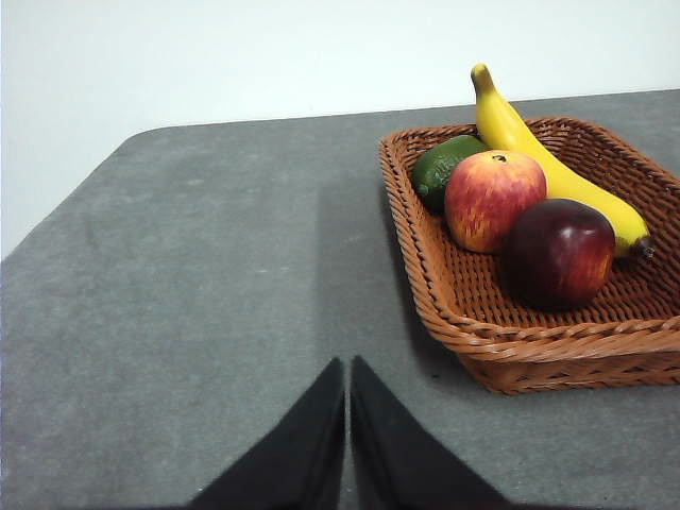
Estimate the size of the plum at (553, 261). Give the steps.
Actual span ~ 6.6 cm
Edge pixels: (534, 307), (580, 203)
Span in pixels = sqrt((580 - 534)**2 + (307 - 203)**2) = 114 px
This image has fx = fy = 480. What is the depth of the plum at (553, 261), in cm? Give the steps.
Depth = focal length * actual span / span in pixels = 480 * 6.6 / 114 = 27.8 cm
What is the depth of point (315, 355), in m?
0.29
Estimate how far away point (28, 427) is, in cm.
25.8
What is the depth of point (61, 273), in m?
0.38
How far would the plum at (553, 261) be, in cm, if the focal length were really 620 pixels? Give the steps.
Depth = focal length * actual span / span in pixels = 620 * 6.6 / 114 = 35.9 cm
